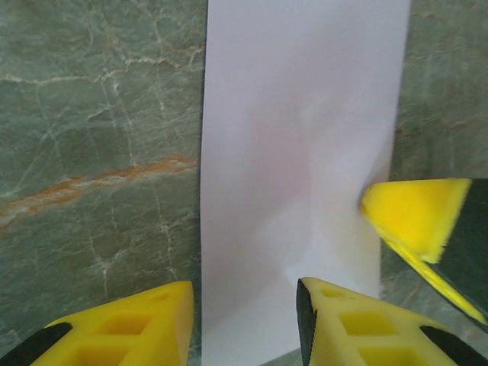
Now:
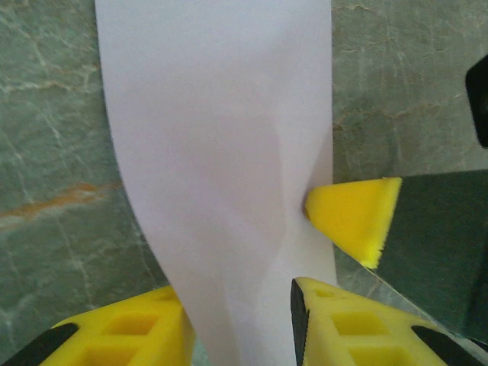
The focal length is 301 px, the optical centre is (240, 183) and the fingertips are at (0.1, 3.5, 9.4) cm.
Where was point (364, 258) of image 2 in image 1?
[425, 253]
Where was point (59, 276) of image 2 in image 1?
[148, 237]
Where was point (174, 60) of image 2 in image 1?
[266, 48]
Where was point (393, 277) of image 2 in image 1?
[454, 273]
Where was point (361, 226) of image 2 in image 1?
[423, 223]
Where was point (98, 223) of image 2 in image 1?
[185, 193]
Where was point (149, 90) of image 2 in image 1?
[242, 74]
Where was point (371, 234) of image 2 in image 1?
[434, 230]
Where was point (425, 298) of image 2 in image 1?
[484, 297]
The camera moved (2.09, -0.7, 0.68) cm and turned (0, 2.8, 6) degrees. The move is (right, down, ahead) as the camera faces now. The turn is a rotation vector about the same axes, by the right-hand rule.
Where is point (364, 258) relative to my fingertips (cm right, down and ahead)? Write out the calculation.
Match in image 1: (425, 253)
Lens distortion: small
With the camera's turn undone = (425, 253) rotated by (0, -2.8, -6) degrees = (411, 233)
Shift in x = 411 − 364 = 47 px
Pixels from centre = 411 − 240 = 171 px
Depth = (focal length × move right − pixels from centre × move ahead) / shift = (301 × 2.09 − 171 × 0.68) / 47 = (629.09 − 116.28) / 47 = 512.81 / 47 = 10.9 cm
Right of the camera = (x − centre x) × depth / focal length = (364 − 240) × 10.9 / 301 = 4.5 cm
Down from the camera = (y − centre y) × depth / focal length = (258 − 183) × 10.9 / 301 = 2.7 cm
Offset = (right, down, depth) − fingertips = (4.5, 2.7, 10.9) − (0.1, 3.5, 9.4) = (4.4, -0.8, 1.5) cm
If I closed now, would that point be between the fingertips? no
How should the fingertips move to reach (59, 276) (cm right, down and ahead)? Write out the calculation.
Match in image 1: (148, 237)
Lens distortion: small
With the camera's turn undone = (148, 237) rotated by (0, -2.8, -6) degrees = (138, 248)
Shift in x = 138 − 59 = 79 px
Pixels from centre = 138 − 240 = -102 px
Depth = (focal length × move right − pixels from centre × move ahead) / shift = (301 × 2.09 − (-102) × 0.68) / 79 = (629.09 − (-69.36)) / 79 = 698.45 / 79 = 8.8 cm
Right of the camera = (x − centre x) × depth / focal length = (59 − 240) × 8.8 / 301 = -5.3 cm
Down from the camera = (y − centre y) × depth / focal length = (276 − 183) × 8.8 / 301 = 2.7 cm
Offset = (right, down, depth) − fingertips = (-5.3, 2.7, 8.8) − (0.1, 3.5, 9.4) = (-5.4, -0.8, -0.6) cm
If I closed now, would that point be between the fingertips? no
